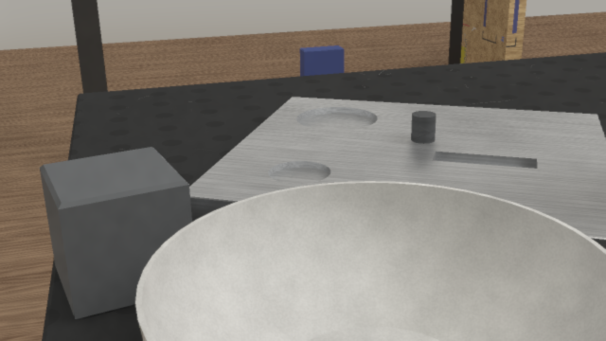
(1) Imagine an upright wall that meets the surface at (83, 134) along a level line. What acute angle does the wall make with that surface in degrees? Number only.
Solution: 90
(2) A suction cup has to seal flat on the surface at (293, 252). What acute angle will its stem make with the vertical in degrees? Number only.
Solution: 50
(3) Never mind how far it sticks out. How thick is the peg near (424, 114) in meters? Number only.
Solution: 0.013
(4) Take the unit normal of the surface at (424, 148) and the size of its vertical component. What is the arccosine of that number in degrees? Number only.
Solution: 1
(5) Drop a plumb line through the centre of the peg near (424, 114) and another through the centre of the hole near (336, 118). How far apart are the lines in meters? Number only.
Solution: 0.063
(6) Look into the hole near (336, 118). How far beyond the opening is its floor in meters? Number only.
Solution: 0.004
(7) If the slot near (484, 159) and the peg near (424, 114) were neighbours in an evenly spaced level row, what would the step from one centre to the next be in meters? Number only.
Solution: 0.042
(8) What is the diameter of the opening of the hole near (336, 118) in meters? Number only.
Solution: 0.049
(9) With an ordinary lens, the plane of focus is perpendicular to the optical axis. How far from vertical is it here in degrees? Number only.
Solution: 21
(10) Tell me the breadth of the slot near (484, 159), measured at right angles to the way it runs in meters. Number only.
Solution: 0.014
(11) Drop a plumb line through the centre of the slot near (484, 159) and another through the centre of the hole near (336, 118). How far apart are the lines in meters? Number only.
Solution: 0.104
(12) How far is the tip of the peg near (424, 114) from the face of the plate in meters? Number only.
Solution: 0.015
